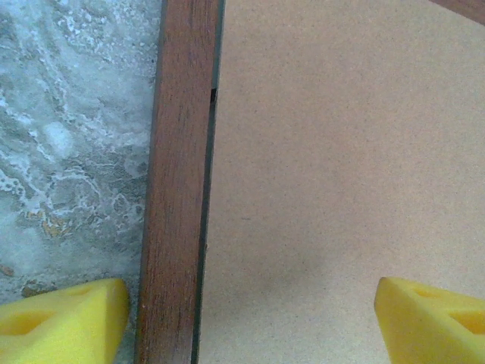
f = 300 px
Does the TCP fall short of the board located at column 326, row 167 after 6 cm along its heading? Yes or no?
No
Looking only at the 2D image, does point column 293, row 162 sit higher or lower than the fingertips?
Higher
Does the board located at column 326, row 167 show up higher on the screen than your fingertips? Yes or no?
Yes
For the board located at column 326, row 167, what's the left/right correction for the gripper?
Right 1.2 in
